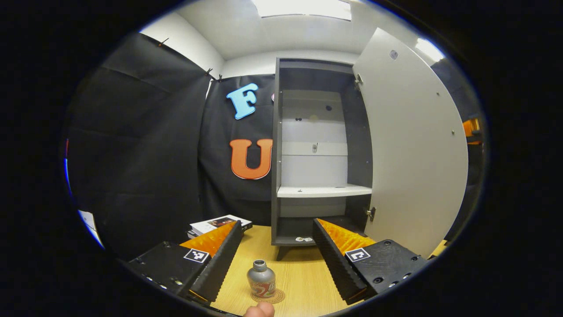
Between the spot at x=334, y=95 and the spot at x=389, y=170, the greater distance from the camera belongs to the spot at x=334, y=95.
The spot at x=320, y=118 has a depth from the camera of 28 inches.
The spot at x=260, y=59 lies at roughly 56 inches from the camera.
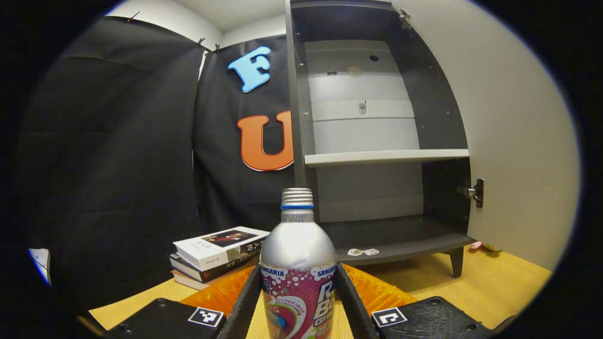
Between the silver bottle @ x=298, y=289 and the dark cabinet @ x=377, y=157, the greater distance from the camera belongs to the dark cabinet.
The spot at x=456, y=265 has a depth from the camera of 10 inches.
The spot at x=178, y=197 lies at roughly 28 inches from the camera.
